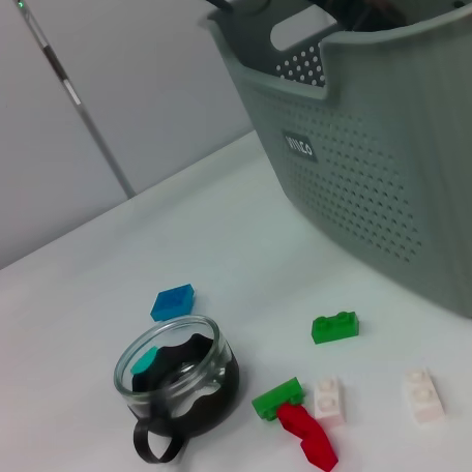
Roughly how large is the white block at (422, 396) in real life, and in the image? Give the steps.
Actual size ≈ 3.0 cm
Endpoints: (414, 371), (431, 421)
Size in pixels = √((431 − 414)² + (421 − 371)²) = 53 px
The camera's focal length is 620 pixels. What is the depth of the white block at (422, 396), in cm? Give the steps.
Depth = focal length × actual size ÷ size in pixels = 620 × 3.0 ÷ 53 = 35.1 cm
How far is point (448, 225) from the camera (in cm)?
34.9
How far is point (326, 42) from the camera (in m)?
0.333
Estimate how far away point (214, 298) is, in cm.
54.1
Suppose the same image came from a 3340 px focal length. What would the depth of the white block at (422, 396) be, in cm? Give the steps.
Depth = focal length × actual size ÷ size in pixels = 3340 × 3.0 ÷ 53 = 189.1 cm
